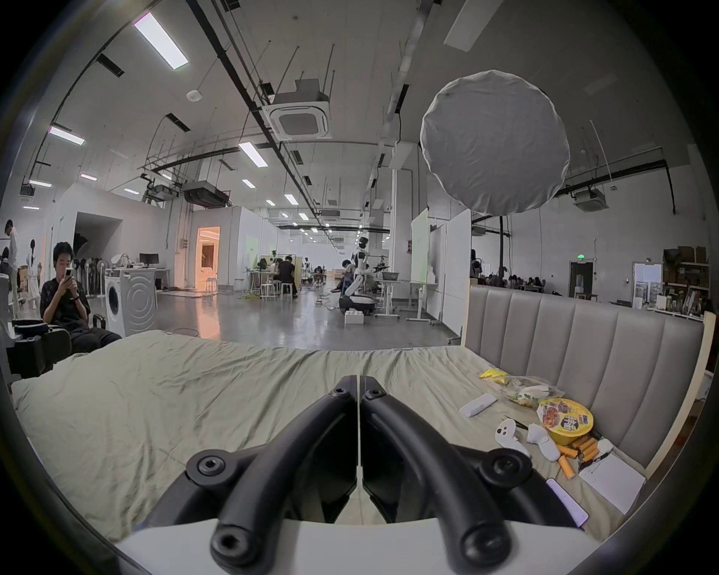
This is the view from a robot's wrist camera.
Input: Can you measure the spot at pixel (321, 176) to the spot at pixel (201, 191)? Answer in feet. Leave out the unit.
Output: 14
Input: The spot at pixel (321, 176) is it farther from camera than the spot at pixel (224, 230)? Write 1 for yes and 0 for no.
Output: 1
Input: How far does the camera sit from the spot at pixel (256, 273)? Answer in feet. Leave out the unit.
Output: 20
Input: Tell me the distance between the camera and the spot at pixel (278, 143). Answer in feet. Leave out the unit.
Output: 13
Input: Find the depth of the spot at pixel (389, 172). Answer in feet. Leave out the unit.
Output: 21
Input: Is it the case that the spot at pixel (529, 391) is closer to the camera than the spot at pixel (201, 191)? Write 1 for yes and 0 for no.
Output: 1
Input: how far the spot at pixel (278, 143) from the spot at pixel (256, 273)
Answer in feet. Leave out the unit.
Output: 13
